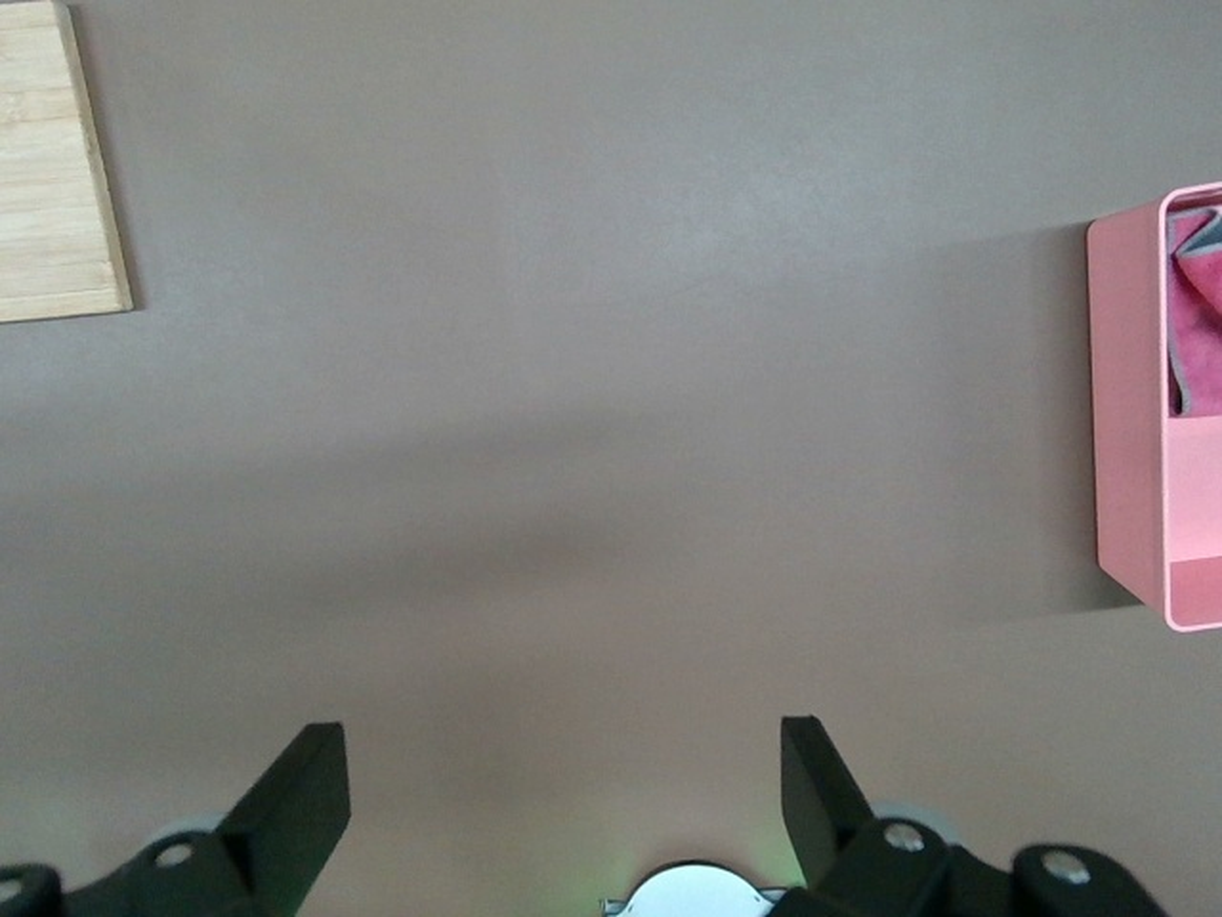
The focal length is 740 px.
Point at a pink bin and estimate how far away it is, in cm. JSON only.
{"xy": [1156, 459], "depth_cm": 54.6}
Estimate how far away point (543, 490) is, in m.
0.660
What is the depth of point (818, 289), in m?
0.617
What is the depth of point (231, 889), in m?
0.096
